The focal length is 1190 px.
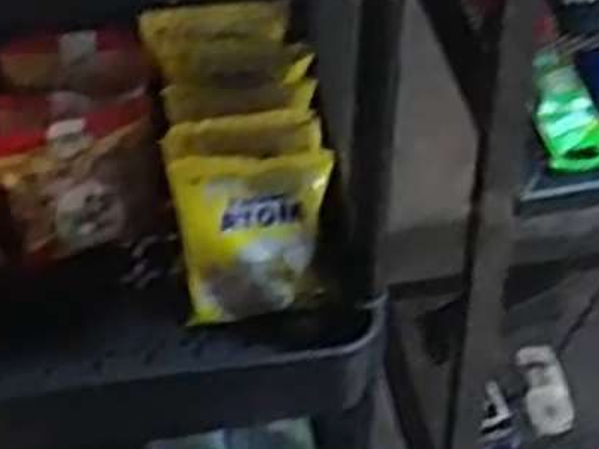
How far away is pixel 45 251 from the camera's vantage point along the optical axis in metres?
0.750

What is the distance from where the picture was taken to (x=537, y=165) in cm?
60.8

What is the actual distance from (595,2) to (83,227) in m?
0.343

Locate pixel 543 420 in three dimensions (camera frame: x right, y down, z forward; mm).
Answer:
(196, 156, 961)

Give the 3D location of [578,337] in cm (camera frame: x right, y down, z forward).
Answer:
(28.0, 11.2, 118.8)

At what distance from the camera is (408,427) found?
3.249 feet

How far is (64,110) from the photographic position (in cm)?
75.1

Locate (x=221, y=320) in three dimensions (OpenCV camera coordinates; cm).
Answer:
(-4.6, 5.6, 71.7)

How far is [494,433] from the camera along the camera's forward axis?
957mm

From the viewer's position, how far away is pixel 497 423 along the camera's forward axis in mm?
956

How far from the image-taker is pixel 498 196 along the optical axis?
1.978ft

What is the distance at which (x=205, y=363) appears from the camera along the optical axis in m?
0.708

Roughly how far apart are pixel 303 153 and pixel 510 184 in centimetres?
16.3

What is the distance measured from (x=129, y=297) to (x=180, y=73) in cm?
14.8

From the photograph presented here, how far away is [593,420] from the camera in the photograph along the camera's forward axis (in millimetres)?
1193
